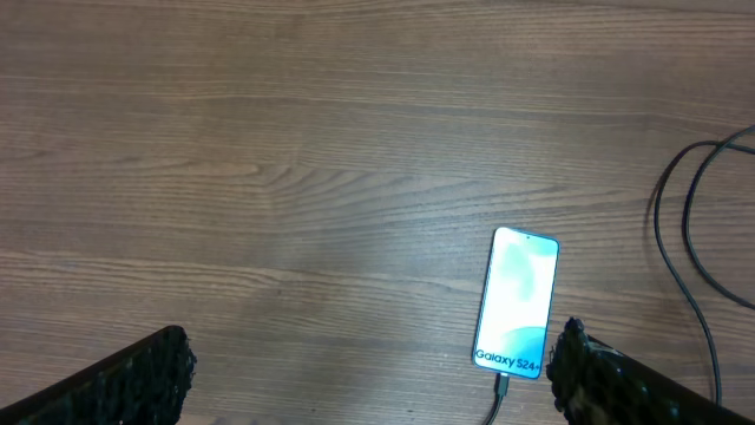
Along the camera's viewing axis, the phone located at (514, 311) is 16.9 inches out.
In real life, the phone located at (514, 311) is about 6.2 inches long.
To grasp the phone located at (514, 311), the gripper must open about 2.9 inches.
